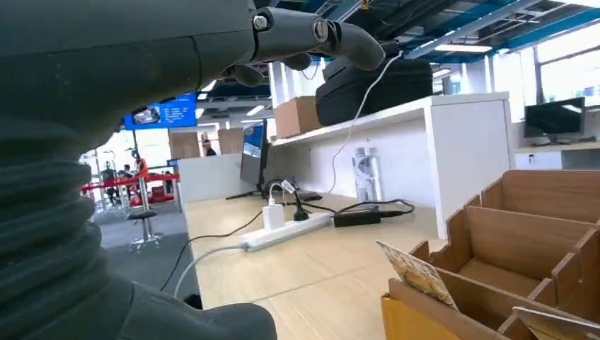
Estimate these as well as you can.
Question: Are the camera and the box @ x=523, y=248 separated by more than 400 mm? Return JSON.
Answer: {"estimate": false}

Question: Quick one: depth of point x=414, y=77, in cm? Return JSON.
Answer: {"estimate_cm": 63.4}

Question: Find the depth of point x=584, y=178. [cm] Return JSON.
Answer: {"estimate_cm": 23.7}

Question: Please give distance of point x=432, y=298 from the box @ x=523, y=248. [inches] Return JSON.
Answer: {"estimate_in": 3.7}

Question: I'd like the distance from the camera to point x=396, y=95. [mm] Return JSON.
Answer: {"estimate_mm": 632}

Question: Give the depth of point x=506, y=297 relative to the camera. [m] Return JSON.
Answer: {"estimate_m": 0.183}

